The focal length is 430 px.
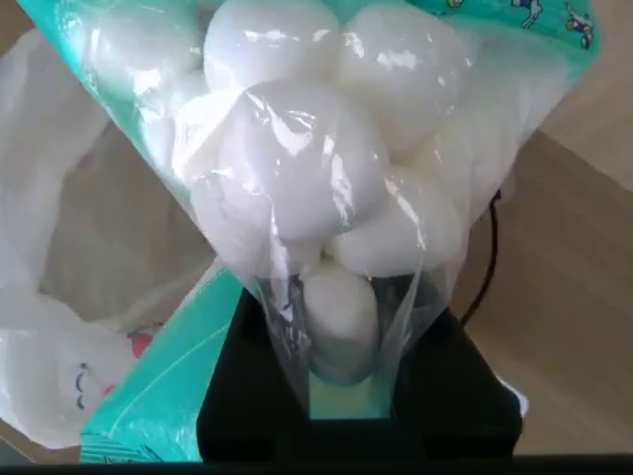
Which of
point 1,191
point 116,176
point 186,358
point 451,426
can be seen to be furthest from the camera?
point 116,176

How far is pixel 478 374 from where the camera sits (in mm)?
78

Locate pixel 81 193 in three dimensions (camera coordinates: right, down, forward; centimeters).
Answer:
(-17.8, -3.4, 31.3)

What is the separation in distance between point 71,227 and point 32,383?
0.12m

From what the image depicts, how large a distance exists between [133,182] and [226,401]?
11.47 inches

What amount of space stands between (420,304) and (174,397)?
66 mm

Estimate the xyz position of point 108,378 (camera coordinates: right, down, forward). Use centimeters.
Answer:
(-13.1, 8.9, 26.2)

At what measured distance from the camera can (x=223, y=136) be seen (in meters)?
0.07

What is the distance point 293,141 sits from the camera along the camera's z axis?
0.223 feet

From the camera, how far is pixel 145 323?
297 millimetres

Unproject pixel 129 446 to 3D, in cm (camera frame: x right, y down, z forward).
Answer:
(-4.8, 5.4, 10.8)

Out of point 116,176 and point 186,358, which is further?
point 116,176

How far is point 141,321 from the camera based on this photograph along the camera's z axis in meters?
0.30

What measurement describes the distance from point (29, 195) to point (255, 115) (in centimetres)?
25.5

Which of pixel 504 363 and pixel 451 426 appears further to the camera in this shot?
pixel 504 363

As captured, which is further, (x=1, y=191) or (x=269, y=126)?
(x=1, y=191)

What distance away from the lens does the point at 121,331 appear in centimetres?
29.2

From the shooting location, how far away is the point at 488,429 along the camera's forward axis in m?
0.07

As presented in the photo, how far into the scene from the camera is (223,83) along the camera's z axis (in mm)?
74

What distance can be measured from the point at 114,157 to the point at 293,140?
0.30m

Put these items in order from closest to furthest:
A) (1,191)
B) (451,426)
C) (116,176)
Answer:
(451,426) → (1,191) → (116,176)

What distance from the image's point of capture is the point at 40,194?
27.0cm

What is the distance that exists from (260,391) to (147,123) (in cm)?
5.4
